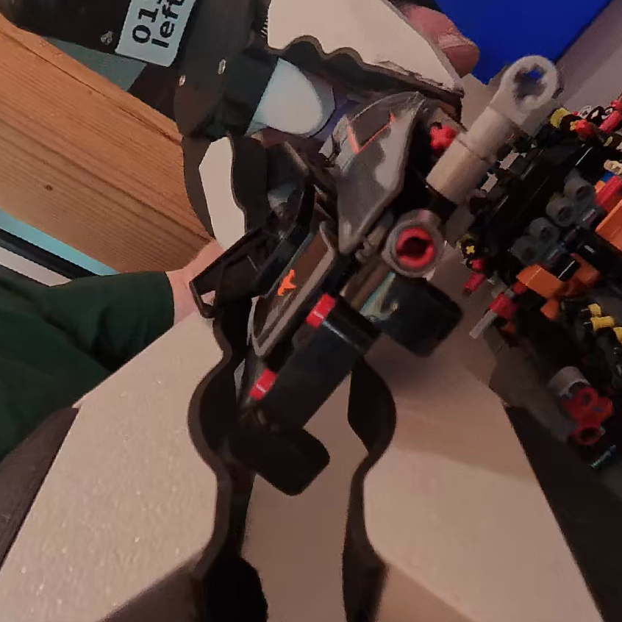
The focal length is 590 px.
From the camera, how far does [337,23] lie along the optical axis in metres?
0.189

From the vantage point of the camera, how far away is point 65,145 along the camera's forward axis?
2.466ft

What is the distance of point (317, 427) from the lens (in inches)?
16.54

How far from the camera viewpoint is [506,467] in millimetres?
83

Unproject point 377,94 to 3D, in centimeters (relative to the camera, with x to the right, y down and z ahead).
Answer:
(2.6, -8.5, 24.2)

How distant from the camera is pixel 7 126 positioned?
73.7 centimetres

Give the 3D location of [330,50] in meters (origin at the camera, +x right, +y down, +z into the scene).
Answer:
(0.005, -0.079, 0.188)

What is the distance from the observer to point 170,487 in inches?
3.03

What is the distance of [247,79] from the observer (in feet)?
0.806

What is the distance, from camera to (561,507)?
0.251ft

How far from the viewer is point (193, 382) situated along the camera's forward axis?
0.319 ft

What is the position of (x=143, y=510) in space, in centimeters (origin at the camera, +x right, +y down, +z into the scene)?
(-2.2, 2.6, 7.3)
